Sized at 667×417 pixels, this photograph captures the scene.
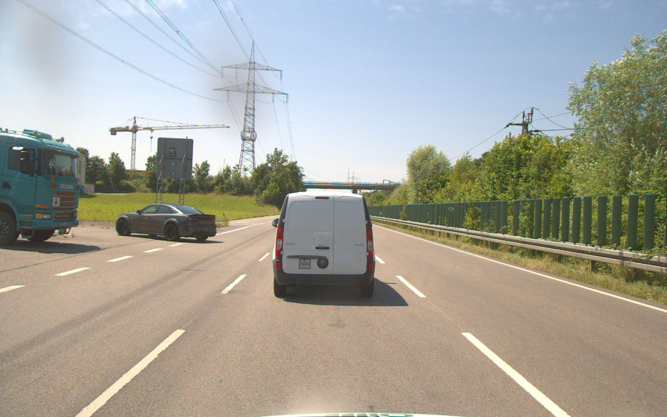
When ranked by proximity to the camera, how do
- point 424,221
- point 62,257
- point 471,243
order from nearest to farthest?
point 62,257 → point 471,243 → point 424,221

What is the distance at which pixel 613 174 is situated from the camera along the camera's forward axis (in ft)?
56.7

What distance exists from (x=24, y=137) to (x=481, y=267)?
14.4 metres

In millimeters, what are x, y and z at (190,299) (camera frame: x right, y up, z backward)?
(-2435, -1477, -9179)

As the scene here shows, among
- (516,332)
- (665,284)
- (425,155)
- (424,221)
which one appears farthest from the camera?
(425,155)

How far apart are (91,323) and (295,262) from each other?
317 centimetres

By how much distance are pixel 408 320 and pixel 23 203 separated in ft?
47.6

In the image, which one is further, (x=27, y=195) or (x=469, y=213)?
(x=469, y=213)

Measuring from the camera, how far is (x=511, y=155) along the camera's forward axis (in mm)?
27501

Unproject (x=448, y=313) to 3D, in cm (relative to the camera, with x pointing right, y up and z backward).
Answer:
(160, -151, -817)

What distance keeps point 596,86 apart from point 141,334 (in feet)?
59.0

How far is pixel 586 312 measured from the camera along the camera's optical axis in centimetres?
865

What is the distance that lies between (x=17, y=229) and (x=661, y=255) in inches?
684

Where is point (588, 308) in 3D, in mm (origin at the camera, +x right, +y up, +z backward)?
(3981, -1571, -8942)

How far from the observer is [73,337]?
6.45 m

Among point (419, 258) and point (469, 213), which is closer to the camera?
point (419, 258)

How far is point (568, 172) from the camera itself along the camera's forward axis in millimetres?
21058

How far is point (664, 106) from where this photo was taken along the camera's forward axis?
16.1m

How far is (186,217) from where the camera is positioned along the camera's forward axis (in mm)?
23013

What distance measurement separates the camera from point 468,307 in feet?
29.2

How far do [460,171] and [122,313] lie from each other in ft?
123

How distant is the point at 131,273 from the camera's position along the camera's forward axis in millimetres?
12475
